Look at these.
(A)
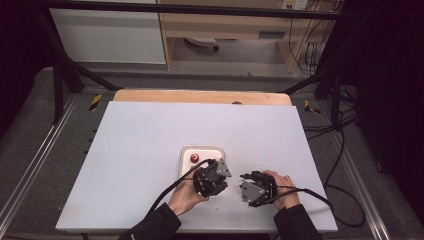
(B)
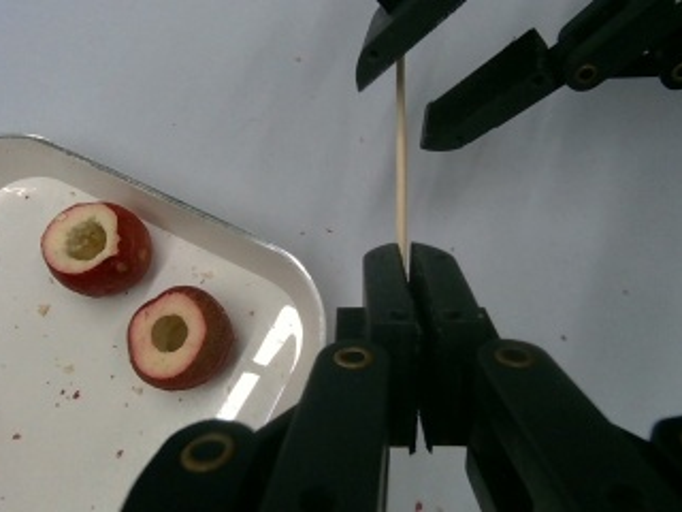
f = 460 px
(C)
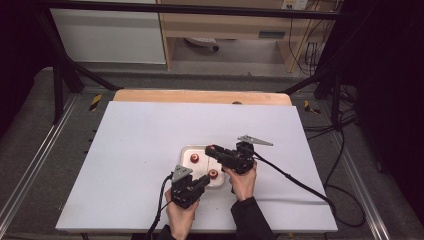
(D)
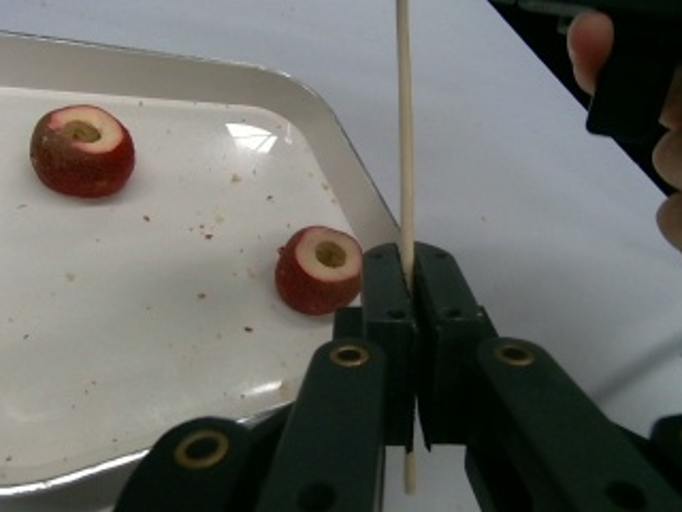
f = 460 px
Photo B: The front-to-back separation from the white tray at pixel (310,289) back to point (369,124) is 3.8 cm.
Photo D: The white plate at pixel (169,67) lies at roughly 19.1 cm from the camera.
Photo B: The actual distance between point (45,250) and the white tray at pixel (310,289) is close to 8.3 cm.
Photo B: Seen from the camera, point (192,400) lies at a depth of 15.0 cm.
